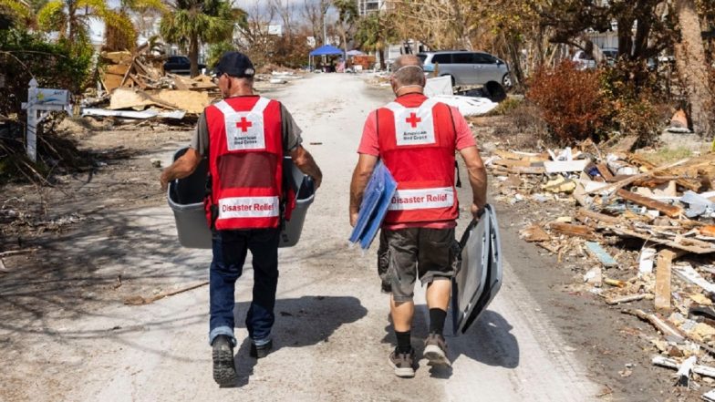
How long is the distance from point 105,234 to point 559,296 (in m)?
4.75

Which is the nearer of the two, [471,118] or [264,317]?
[264,317]

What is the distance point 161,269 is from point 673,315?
4258mm

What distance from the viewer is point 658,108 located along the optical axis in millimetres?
13875

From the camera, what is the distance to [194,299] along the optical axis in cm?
595

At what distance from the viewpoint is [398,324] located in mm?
4465

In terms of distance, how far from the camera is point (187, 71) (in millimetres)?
44562

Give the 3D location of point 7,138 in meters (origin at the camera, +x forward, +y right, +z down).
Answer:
(11.54, -5.34, -0.96)

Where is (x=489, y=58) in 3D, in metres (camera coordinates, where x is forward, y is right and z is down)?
(30.83, 5.37, -5.80)

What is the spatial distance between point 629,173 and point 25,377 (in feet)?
26.2

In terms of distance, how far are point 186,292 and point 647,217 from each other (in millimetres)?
4812

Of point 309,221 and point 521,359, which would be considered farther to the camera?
point 309,221

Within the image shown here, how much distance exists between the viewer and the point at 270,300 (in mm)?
4711

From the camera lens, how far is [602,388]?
172 inches

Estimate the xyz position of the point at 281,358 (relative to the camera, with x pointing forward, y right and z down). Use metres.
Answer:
(4.76, -0.48, 0.99)

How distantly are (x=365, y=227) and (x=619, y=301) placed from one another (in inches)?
105

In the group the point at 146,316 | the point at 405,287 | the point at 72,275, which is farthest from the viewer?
the point at 72,275

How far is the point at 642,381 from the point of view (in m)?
4.47

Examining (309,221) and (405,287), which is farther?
(309,221)

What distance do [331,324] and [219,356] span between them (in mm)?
1255

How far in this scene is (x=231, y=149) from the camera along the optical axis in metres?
4.30

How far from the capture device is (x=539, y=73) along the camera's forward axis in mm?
14172

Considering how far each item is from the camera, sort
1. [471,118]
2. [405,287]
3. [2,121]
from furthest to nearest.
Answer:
[471,118]
[2,121]
[405,287]
